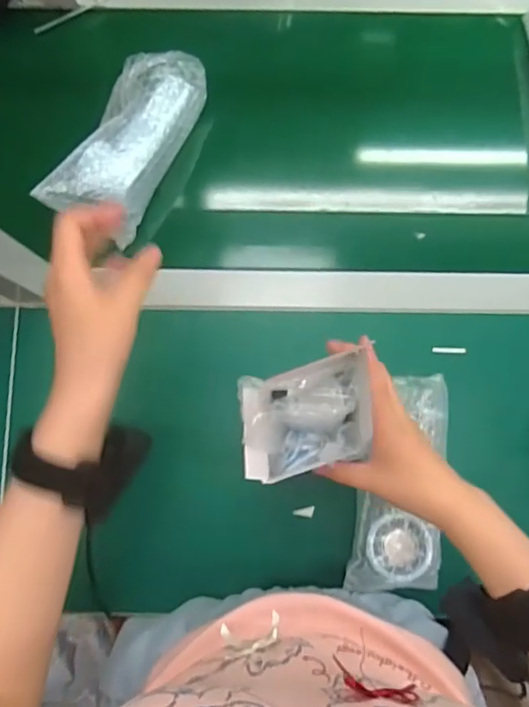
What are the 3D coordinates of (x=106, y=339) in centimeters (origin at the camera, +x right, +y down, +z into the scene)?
(-9.9, -0.9, 33.8)

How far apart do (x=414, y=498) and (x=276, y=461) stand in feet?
0.343

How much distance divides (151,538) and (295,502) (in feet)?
0.461

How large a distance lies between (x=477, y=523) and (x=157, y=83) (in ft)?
1.614

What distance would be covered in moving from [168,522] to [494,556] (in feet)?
0.937

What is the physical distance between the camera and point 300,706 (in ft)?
0.758

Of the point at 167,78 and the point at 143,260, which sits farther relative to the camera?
the point at 167,78

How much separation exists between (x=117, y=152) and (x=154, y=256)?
0.215m

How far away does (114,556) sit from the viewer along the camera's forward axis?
487mm

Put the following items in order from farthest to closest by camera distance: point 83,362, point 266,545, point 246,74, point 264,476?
point 246,74 > point 266,545 > point 264,476 > point 83,362

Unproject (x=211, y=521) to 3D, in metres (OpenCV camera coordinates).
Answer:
(-0.052, 0.161, 0.524)

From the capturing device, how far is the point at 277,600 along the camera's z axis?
1.187 feet

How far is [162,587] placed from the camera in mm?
499

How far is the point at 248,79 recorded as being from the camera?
1007 mm

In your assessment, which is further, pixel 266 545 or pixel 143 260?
pixel 266 545

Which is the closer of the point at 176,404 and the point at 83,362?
the point at 83,362

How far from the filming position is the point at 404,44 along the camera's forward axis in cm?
90.6

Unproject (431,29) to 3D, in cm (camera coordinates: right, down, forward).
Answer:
(27.8, -53.9, 87.1)

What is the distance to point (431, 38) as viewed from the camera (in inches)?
34.68

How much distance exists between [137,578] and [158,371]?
0.619ft

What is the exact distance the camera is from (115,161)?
515 millimetres

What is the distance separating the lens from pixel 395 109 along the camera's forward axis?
98.9cm

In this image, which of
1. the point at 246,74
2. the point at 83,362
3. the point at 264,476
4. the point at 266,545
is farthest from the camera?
the point at 246,74
